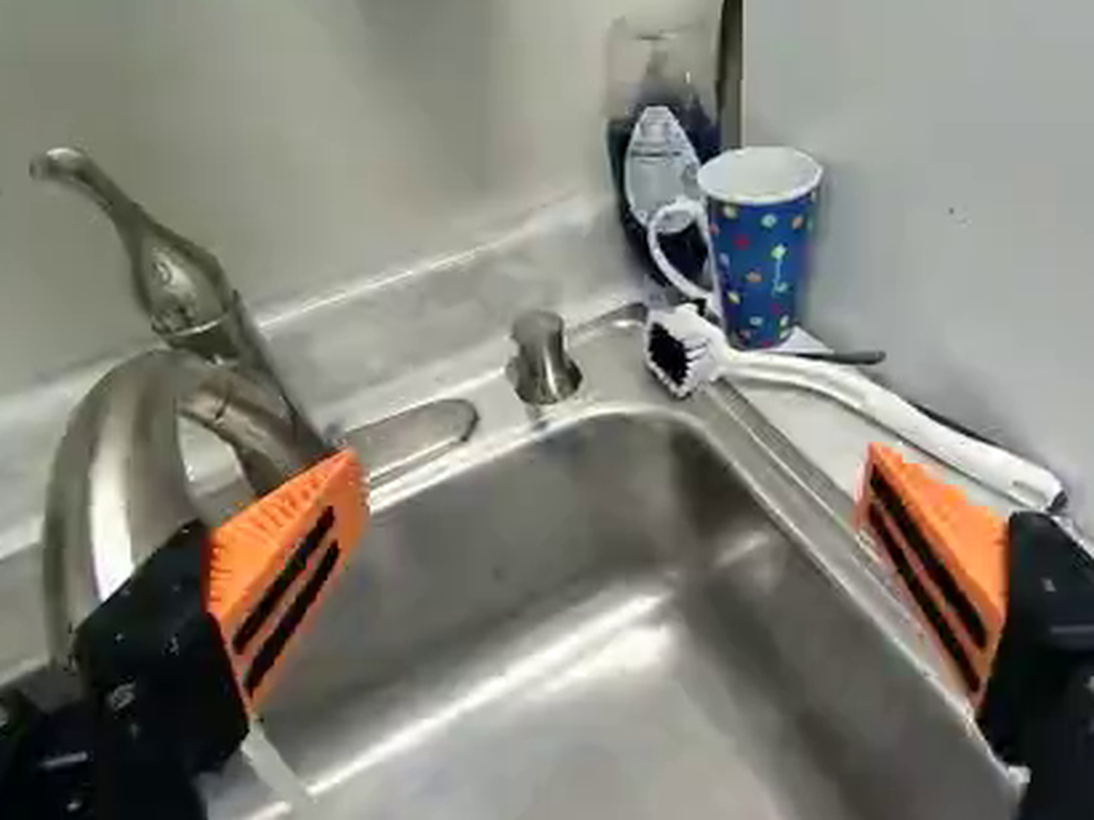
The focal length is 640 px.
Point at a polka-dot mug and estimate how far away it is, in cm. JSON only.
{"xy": [759, 246], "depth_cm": 45.2}
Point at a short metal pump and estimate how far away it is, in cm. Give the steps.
Position in the image: (544, 363)
Endpoints: (523, 315), (554, 403)
Span in pixels = √((554 - 523)² + (403 - 315)²) = 93 px
Actual span ≈ 7.3 cm
Distance = focal length · actual span / span in pixels = 640 · 7.3 / 93 = 50.2 cm
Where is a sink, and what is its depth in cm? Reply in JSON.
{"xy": [610, 640], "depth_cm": 54.3}
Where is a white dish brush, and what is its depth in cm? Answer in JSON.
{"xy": [903, 411], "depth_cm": 42.4}
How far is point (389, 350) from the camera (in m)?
0.53
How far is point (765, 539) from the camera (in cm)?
41.9
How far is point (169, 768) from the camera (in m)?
0.09
